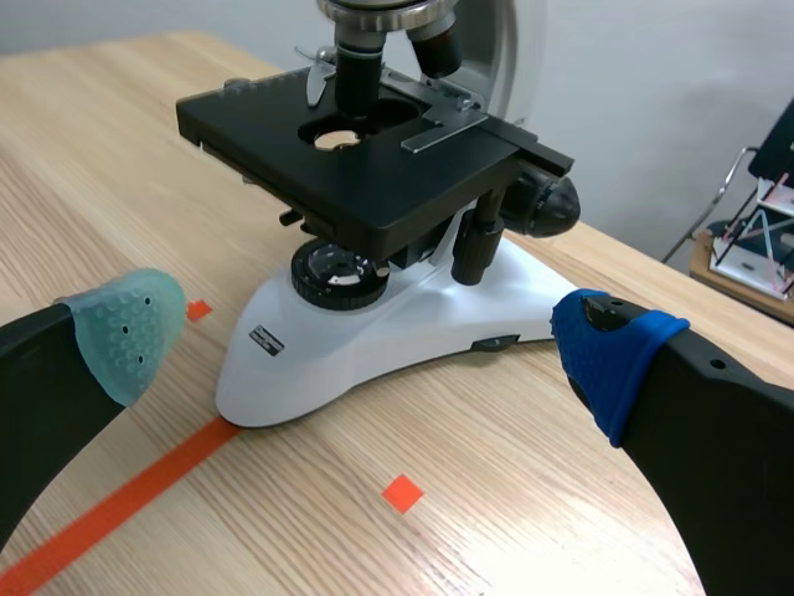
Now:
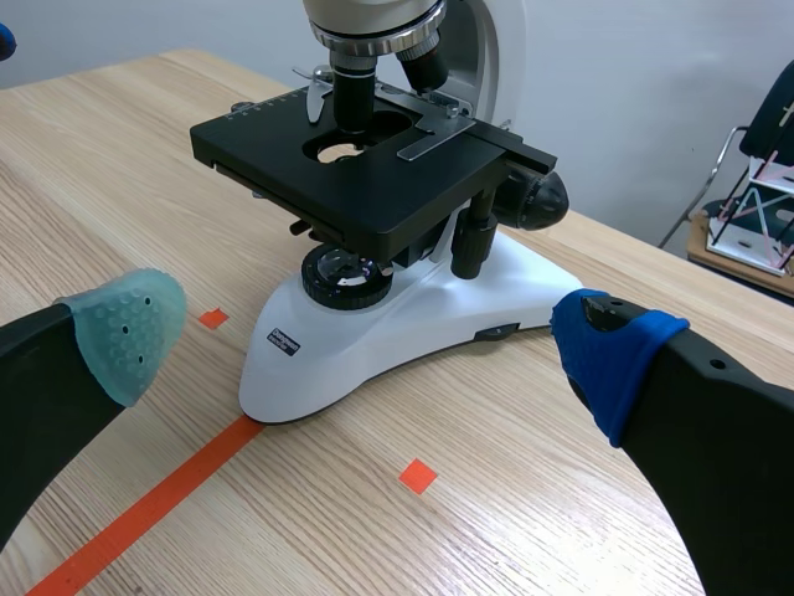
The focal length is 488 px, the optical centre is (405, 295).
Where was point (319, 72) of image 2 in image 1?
[323, 53]
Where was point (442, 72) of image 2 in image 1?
[456, 57]
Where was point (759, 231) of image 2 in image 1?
[764, 254]
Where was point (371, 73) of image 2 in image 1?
[378, 53]
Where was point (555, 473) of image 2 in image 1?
[549, 498]
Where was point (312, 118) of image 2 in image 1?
[311, 101]
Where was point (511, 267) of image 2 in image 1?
[515, 276]
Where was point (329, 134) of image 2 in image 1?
[328, 119]
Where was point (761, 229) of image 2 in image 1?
[766, 252]
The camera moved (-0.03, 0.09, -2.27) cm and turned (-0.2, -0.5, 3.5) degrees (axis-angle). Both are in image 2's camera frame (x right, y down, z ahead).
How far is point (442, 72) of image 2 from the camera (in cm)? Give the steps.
In image 1: (456, 57)
Lens distortion: small
Without the rotation = (456, 57) rotated by (0.2, 0.5, -3.5) degrees = (446, 52)
Disparity in y = 52 - 72 = -20 px
Pixels from centre = 52 - 295 = -243 px
Depth = (focal length * move down - pixels from centre * move ahead) / disparity = (488 * 0.09 - (-243) * (-2.27)) / (-20) = (43.92 - 551.61) / (-20) = -507.69 / (-20) = 25.4 cm
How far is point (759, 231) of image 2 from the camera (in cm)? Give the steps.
In image 1: (764, 254)
Lens distortion: small
Without the rotation = (764, 254) rotated by (0.2, 0.5, -3.5) degrees = (767, 230)
Disparity in x = 767 - 759 = 8 px, too small to triangulate
Depth by eye ≈ 110.5 cm
